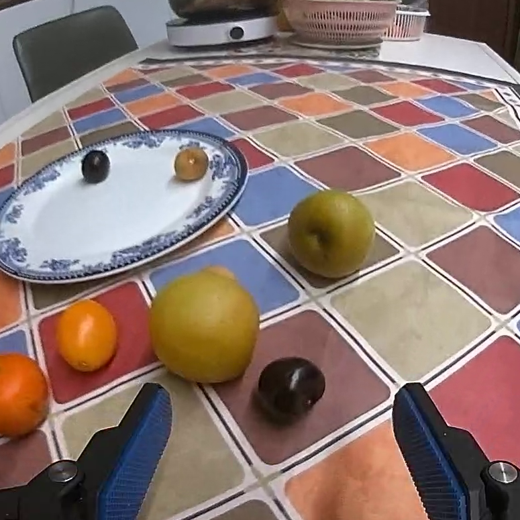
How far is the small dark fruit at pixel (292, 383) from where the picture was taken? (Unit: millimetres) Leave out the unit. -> 162
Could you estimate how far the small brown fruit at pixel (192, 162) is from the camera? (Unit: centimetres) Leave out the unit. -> 31.1
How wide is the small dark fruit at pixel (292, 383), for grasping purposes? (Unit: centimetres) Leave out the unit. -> 2.9
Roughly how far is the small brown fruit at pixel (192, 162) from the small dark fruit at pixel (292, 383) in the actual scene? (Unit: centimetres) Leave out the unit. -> 21.4
